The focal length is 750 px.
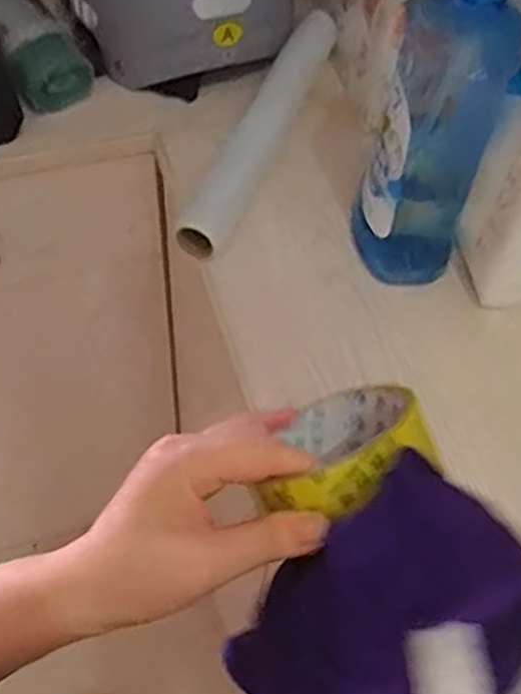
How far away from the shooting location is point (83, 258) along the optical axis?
821mm

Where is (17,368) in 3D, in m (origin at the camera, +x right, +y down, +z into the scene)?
(-0.292, 0.028, 0.902)

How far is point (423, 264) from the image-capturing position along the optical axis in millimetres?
622

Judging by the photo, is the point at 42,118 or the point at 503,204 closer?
the point at 503,204

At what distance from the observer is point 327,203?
68.6 cm

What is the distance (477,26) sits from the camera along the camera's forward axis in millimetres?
490

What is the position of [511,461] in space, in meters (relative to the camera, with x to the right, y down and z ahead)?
(0.187, 0.086, 0.551)

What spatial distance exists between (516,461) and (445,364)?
9.3 cm

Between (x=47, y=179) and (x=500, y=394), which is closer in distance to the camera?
(x=500, y=394)

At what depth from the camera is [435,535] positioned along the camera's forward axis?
0.278 m

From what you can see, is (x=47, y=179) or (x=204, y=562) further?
(x=47, y=179)

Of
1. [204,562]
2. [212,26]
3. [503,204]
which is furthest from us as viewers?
[212,26]

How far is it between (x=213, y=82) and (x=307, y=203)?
16.1 cm

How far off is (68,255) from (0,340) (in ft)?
0.477

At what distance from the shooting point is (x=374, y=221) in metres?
0.607

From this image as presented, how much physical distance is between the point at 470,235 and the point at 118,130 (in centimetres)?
33.4

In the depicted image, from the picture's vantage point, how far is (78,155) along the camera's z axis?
71.2 cm

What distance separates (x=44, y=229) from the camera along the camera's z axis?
0.773m

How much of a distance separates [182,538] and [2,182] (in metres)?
0.506

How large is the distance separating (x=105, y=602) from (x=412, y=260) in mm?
413

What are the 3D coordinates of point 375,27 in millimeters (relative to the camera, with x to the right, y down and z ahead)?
(98, -268, 671)

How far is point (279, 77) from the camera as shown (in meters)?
0.712

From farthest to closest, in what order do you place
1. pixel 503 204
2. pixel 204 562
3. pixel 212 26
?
pixel 212 26 → pixel 503 204 → pixel 204 562
